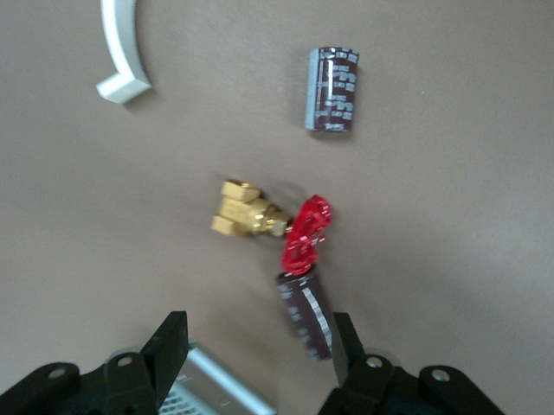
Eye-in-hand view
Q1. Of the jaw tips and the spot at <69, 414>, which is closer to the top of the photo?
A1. the jaw tips

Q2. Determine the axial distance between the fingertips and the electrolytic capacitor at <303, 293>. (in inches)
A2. ~2.2 inches

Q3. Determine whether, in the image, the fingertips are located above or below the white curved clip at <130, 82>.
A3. below

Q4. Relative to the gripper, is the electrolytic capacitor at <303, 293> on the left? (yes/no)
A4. no

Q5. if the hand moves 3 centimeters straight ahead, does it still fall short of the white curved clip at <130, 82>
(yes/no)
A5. yes

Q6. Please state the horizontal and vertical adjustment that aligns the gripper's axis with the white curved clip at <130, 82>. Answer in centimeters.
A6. 8.4 centimeters left, then 13.9 centimeters up

